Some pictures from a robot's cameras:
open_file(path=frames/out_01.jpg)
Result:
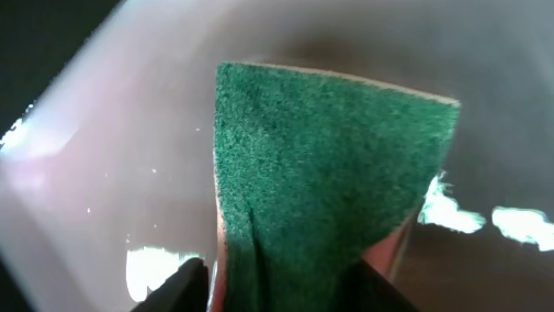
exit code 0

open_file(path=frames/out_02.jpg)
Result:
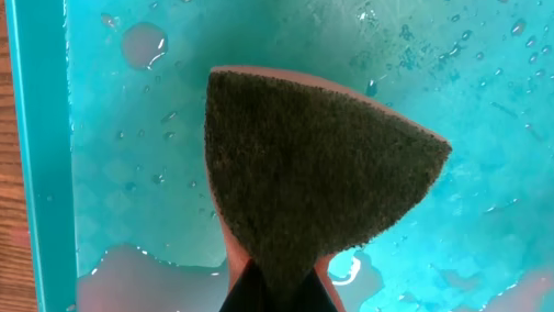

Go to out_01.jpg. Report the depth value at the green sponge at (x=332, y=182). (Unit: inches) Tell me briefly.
About 3.1 inches.
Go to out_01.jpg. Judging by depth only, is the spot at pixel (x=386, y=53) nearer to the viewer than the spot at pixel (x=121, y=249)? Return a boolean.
True
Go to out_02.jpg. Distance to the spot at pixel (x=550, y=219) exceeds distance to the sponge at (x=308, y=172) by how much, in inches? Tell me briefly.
Estimated 3.9 inches.
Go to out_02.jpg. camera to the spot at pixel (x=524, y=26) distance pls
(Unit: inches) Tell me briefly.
Roughly 5.8 inches from the viewpoint.
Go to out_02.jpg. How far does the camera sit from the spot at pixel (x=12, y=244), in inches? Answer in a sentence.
That's 7.8 inches.
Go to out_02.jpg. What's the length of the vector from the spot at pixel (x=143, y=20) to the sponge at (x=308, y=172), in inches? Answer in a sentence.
They're about 4.4 inches apart.
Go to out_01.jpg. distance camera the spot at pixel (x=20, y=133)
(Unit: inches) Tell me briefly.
Roughly 5.4 inches.
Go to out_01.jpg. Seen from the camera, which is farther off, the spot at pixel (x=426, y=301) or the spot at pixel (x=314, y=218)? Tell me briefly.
Farther: the spot at pixel (x=426, y=301)
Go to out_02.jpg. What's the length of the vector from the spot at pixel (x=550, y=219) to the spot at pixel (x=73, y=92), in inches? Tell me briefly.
9.6 inches
